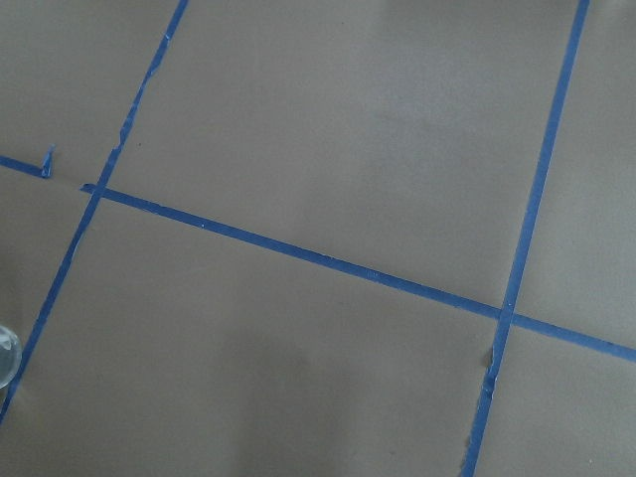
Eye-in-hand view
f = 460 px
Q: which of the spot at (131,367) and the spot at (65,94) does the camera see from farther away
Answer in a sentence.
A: Ranking the spot at (131,367) and the spot at (65,94) by depth, the farther comes out as the spot at (65,94).
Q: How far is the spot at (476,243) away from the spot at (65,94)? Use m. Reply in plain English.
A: Straight-line distance, the spot at (476,243) to the spot at (65,94): 0.442 m.
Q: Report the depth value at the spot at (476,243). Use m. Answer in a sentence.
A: The picture puts the spot at (476,243) at a depth of 0.419 m.
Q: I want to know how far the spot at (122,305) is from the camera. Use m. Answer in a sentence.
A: The camera sees the spot at (122,305) at a depth of 0.427 m.
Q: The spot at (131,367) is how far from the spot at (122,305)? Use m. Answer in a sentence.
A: A straight line from the spot at (122,305) to the spot at (131,367) would be 0.057 m long.
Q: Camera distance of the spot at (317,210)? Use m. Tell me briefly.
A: The spot at (317,210) sits 0.436 m from the camera.
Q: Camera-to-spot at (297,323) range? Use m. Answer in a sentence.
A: In camera coordinates, the spot at (297,323) has a depth of 0.414 m.
